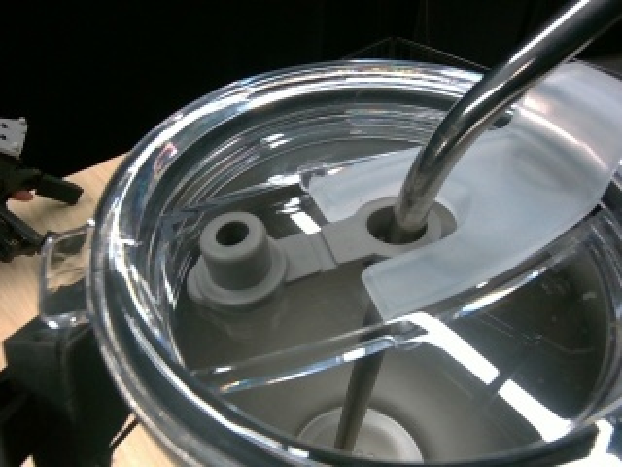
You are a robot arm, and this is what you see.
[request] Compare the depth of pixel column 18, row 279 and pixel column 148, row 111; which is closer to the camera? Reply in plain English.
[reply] Of pixel column 18, row 279 and pixel column 148, row 111, the shallower in depth is pixel column 18, row 279.
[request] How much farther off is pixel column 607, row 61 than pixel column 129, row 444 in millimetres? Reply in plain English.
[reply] Measured from the camera, pixel column 607, row 61 sits behind pixel column 129, row 444 by 1407 millimetres.
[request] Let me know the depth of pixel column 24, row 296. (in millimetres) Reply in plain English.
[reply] By my estimate, pixel column 24, row 296 is 402 millimetres from the camera.
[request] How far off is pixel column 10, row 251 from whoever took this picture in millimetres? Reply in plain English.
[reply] The distance from the camera to pixel column 10, row 251 is 369 millimetres.
